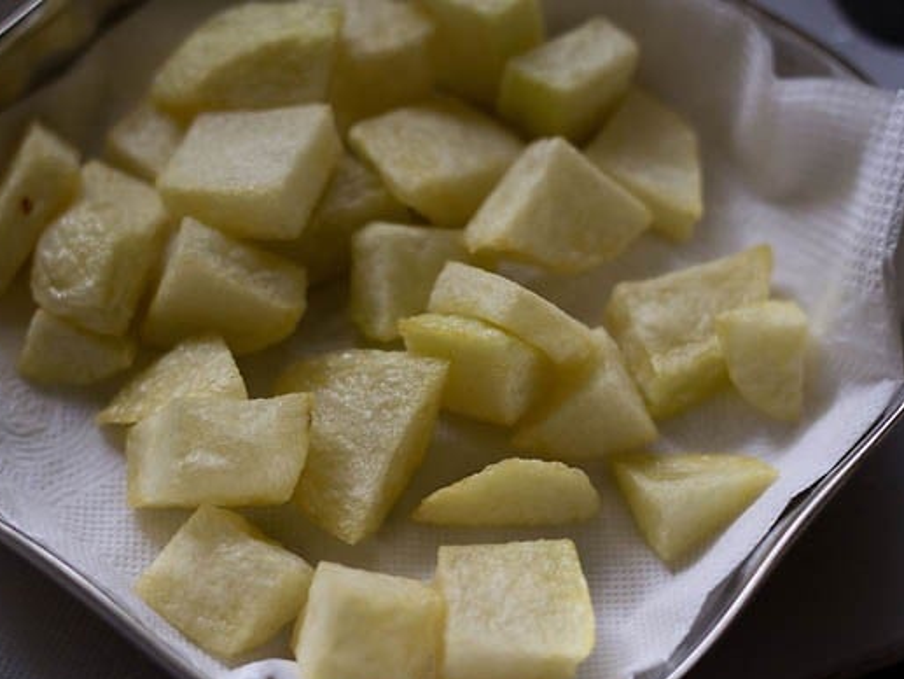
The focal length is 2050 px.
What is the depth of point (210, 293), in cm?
37.2
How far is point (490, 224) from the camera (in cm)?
38.0
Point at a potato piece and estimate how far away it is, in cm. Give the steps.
Position in the image: (362, 433)
Edges: (336, 536), (385, 352)
Size in pixels = √((385 - 336)² + (536 - 352)²) = 190 px
True size ≈ 3.3 cm
Depth = focal length × true size / size in pixels = 2050 × 3.3 / 190 = 35.6 cm
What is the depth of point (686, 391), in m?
0.374
